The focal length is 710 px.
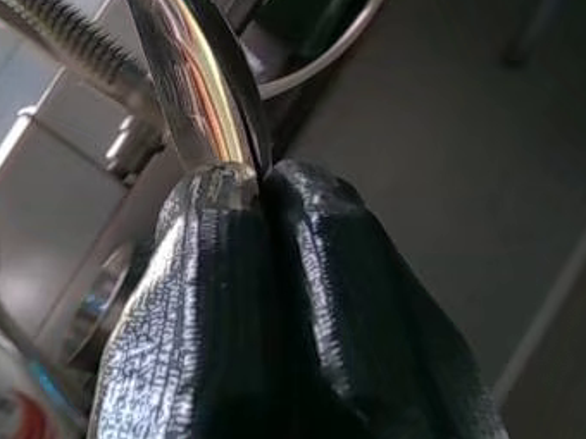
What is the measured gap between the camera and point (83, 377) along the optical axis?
42.4 cm

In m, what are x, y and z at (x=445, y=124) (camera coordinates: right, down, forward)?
(0.098, -0.062, 0.459)

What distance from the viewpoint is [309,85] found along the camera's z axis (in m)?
0.421

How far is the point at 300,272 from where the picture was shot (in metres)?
0.073

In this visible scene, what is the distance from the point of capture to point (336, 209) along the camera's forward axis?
77 mm

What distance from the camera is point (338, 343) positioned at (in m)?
0.065

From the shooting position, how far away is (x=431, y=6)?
0.444 meters

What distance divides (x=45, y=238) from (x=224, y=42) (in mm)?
362

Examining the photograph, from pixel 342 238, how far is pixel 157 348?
0.073 ft

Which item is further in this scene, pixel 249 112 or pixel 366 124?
pixel 366 124

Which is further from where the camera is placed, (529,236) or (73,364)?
(529,236)

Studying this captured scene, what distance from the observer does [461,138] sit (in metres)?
0.464

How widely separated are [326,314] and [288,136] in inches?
14.43

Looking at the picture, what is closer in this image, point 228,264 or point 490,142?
point 228,264

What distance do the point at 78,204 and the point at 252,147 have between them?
36.5cm

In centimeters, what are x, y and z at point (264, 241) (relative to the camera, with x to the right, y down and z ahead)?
(-0.3, 0.2, 7.6)

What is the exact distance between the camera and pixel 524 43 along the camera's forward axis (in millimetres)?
466

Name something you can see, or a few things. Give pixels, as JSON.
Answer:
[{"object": "metal spoon", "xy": [180, 57]}]
